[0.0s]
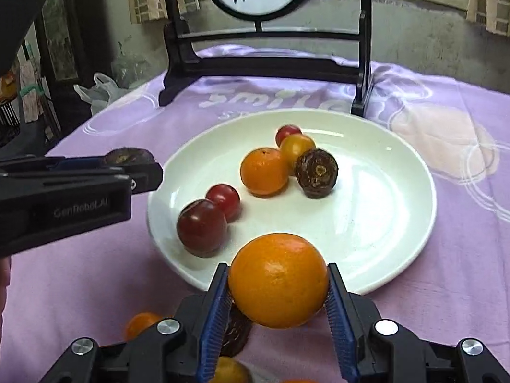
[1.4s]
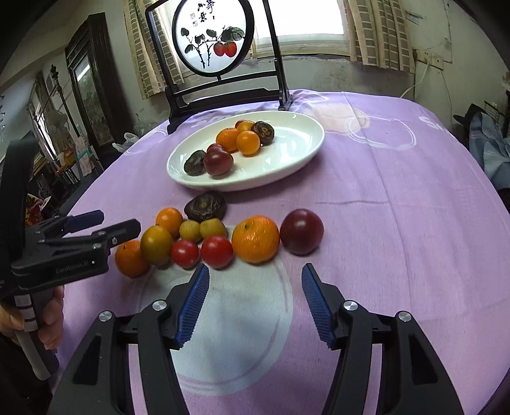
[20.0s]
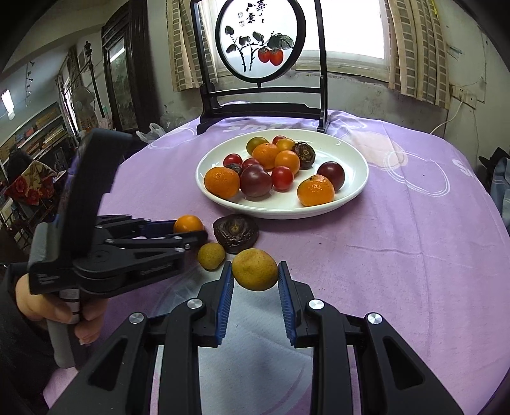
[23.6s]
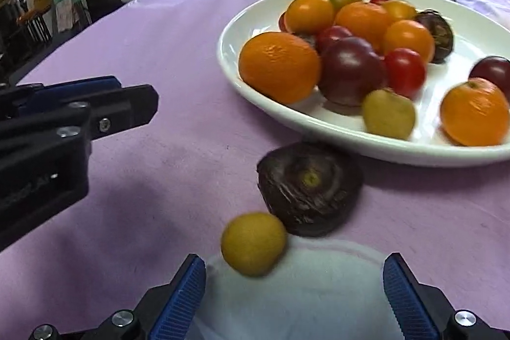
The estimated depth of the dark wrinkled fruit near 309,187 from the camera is 127 millimeters.
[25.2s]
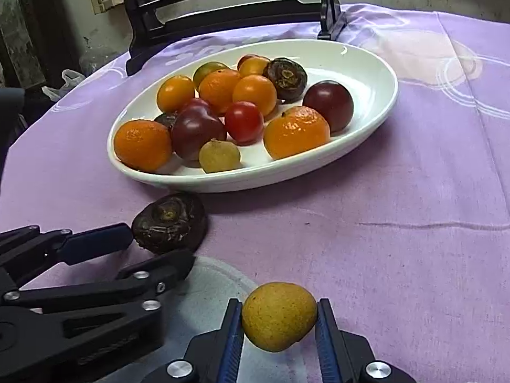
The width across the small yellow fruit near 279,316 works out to 27 millimeters.
